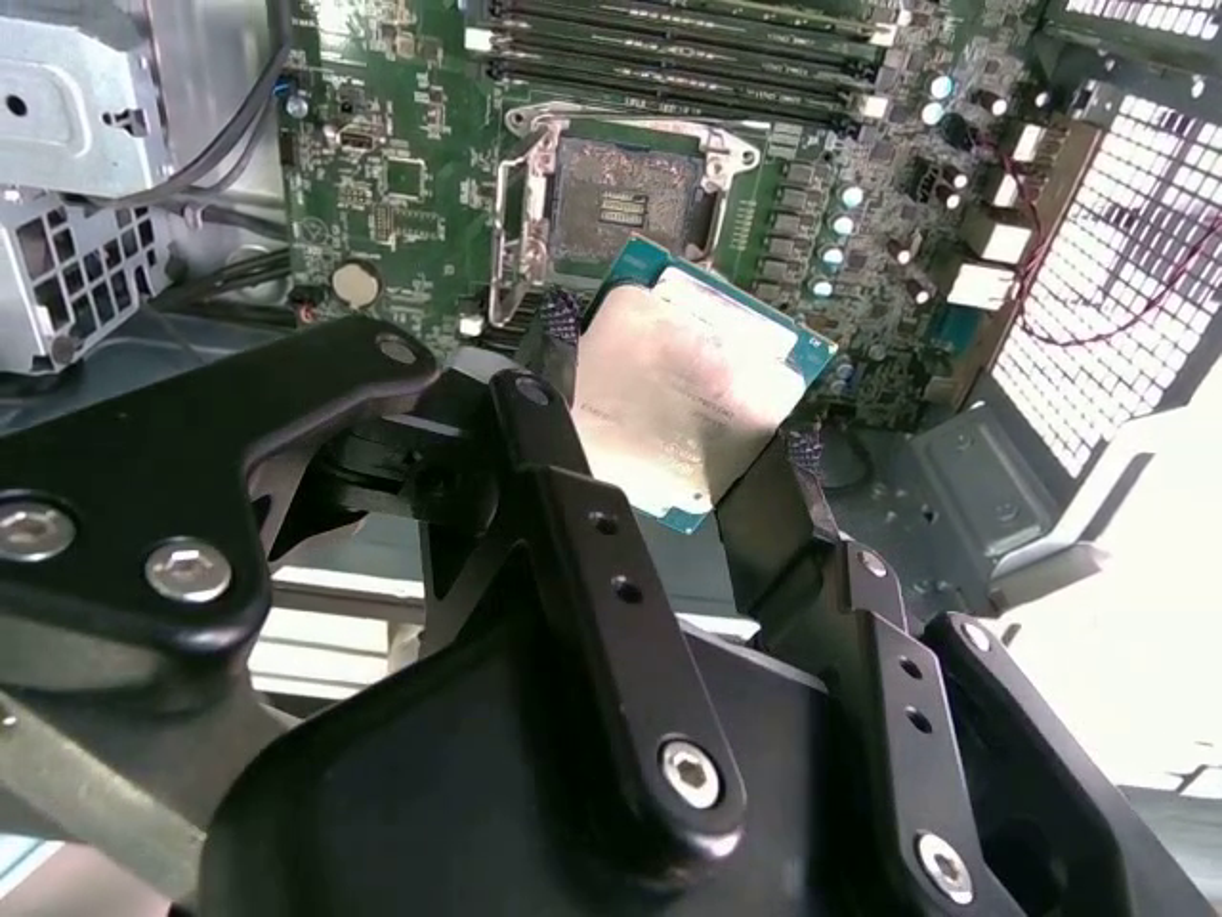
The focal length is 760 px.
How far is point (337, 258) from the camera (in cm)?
33.5
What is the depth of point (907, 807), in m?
0.071
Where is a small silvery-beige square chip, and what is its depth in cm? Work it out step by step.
Pixel: (697, 383)
Opposite edges: (582, 335), (764, 443)
Span in the image = sqrt((764 - 582)^2 + (443 - 335)^2) = 212 px
Real span ≈ 4.0 cm
Depth = focal length * real span / span in the image = 760 * 4.0 / 212 = 14.3 cm
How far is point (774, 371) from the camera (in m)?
0.142
